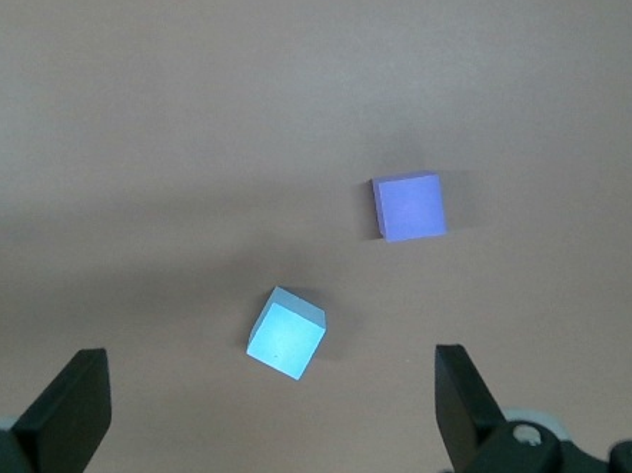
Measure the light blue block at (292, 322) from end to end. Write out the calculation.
True span ~ 7.3 cm
Opposite edges: (270, 365), (304, 300)
Span in pixels = sqrt((304 - 270)**2 + (365 - 300)**2) = 73 px
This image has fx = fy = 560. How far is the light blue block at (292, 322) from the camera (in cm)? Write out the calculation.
Depth = focal length * true span / span in pixels = 560 * 7.3 / 73 = 56.0 cm
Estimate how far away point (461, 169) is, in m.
0.601
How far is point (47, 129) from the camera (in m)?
0.596
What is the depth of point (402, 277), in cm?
60.6
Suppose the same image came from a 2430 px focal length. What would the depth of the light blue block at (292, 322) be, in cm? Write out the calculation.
Depth = focal length * true span / span in pixels = 2430 * 7.3 / 73 = 243.0 cm
